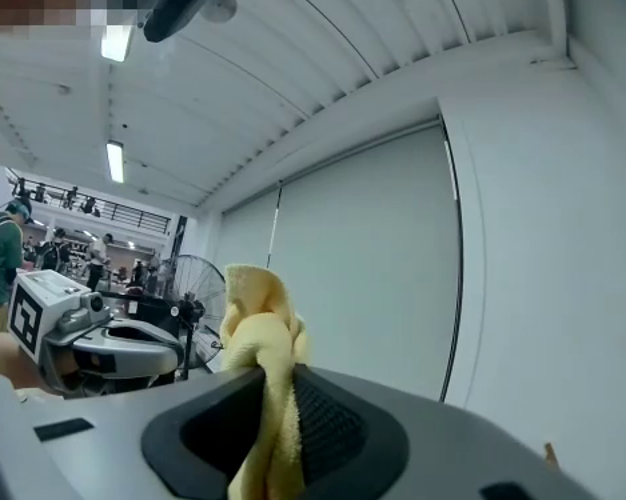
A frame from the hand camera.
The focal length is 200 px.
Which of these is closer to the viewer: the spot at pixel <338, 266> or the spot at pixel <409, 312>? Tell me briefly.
The spot at pixel <409, 312>, it seems.
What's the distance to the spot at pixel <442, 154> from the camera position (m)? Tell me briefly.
Maybe 1.24m.
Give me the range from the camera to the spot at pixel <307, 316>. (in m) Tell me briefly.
1.65m or so.
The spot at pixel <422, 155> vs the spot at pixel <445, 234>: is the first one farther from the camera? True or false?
True
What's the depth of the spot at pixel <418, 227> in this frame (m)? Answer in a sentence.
It's 1.25m away.
